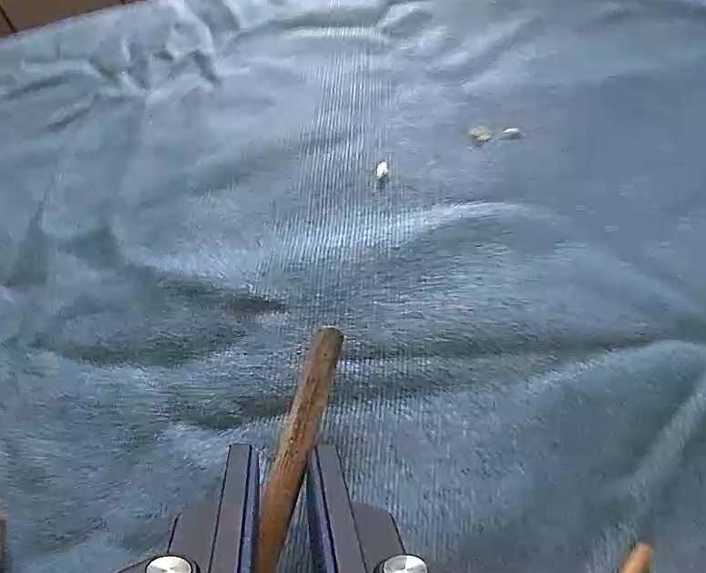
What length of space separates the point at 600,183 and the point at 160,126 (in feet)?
0.544

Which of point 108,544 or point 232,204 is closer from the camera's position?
point 108,544

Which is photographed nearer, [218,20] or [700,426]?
[700,426]

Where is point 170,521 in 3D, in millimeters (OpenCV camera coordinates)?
(-45, 60, 128)

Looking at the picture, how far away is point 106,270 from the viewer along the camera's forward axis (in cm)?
17.3

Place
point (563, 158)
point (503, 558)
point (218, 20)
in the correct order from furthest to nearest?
1. point (218, 20)
2. point (563, 158)
3. point (503, 558)

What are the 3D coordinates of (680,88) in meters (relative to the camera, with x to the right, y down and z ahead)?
(0.140, -0.083, 0.196)

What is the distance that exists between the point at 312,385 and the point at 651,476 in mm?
92

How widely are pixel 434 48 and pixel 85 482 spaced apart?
0.672 ft

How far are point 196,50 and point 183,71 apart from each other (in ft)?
0.053

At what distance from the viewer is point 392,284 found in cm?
15.9

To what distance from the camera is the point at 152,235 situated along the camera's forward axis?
178 millimetres

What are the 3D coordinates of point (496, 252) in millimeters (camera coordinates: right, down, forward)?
(42, -10, 161)

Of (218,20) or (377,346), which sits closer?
(377,346)

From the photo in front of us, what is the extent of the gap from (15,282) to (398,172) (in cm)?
14.0

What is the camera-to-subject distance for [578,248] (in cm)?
15.9

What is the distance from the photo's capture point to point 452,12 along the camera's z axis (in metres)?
0.231

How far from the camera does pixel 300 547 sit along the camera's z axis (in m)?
0.123

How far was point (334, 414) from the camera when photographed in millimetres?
140

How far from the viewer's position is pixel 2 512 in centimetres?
13.0

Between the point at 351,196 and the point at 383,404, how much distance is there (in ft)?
0.231

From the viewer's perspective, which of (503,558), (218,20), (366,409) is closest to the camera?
(503,558)

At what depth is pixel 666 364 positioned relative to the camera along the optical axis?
0.136 metres
